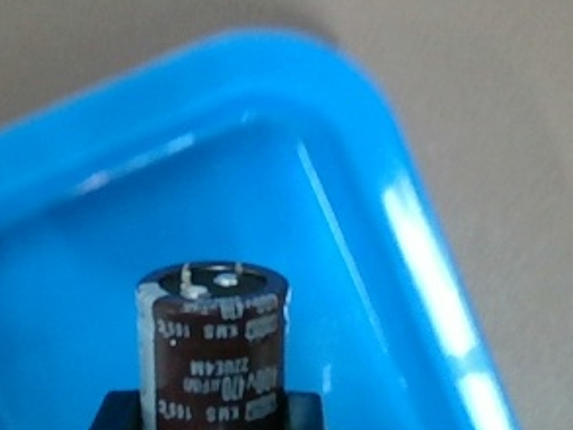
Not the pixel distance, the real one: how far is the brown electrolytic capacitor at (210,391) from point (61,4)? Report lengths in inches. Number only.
4.7
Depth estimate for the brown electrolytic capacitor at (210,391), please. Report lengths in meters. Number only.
0.142
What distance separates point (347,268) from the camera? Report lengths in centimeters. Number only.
22.0
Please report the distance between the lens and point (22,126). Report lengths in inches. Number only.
7.0
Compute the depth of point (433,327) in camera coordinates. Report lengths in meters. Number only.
0.195
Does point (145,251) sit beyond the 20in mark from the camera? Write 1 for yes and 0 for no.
0
